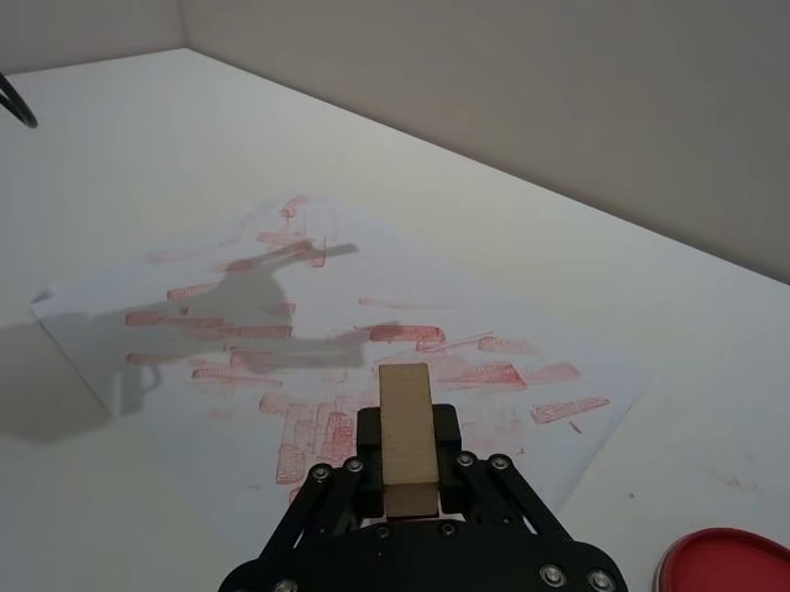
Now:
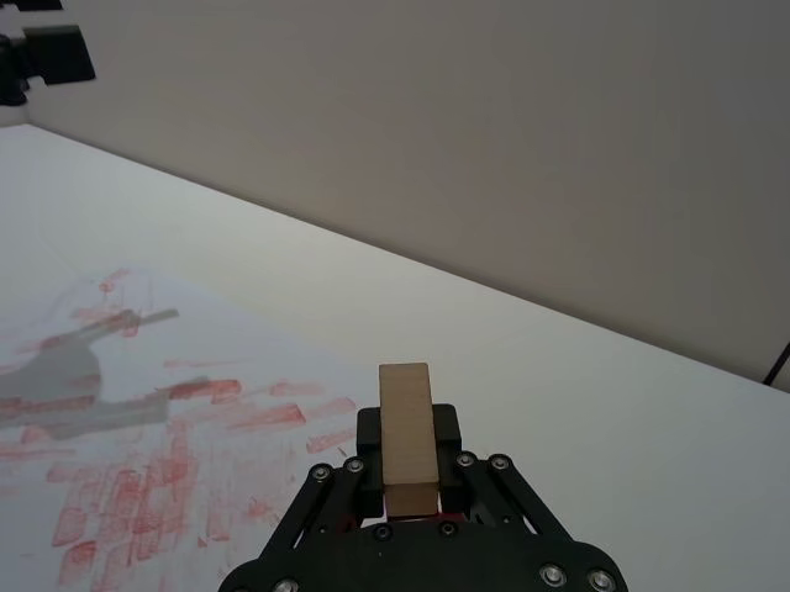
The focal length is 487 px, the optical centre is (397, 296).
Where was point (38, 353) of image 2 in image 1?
[231, 274]
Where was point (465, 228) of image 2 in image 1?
[688, 180]
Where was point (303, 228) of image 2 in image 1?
[479, 168]
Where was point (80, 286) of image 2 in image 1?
[261, 210]
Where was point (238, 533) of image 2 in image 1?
hidden
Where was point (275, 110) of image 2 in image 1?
[465, 30]
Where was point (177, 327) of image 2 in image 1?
[364, 262]
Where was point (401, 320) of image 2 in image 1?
[612, 280]
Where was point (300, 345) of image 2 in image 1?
[502, 297]
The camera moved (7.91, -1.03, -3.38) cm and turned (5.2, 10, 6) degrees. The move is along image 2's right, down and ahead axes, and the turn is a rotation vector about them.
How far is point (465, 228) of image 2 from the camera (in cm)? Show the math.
Match in image 1: (688, 180)
Lens distortion: small
With the camera's turn undone = (688, 180) rotated by (-5.2, -10, -6) degrees = (569, 211)
Shift in x = 569 − 465 = 104 px
Pixels from centre = 569 − 397 = 172 px
Depth = (focal length × move right − pixels from centre × move ahead) / shift = (487 × 7.91 − 172 × (-3.38)) / 104 = (3852.17 − (-581.36)) / 104 = 4433.53 / 104 = 42.6 cm
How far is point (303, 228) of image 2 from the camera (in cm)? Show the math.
Match in image 1: (479, 168)
Lens distortion: small
With the camera's turn undone = (479, 168) rotated by (-5.2, -10, -6) degrees = (382, 212)
Shift in x = 382 − 303 = 79 px
Pixels from centre = 382 − 397 = -15 px
Depth = (focal length × move right − pixels from centre × move ahead) / shift = (487 × 7.91 − (-15) × (-3.38)) / 79 = (3852.17 − 50.7) / 79 = 3801.47 / 79 = 48.1 cm
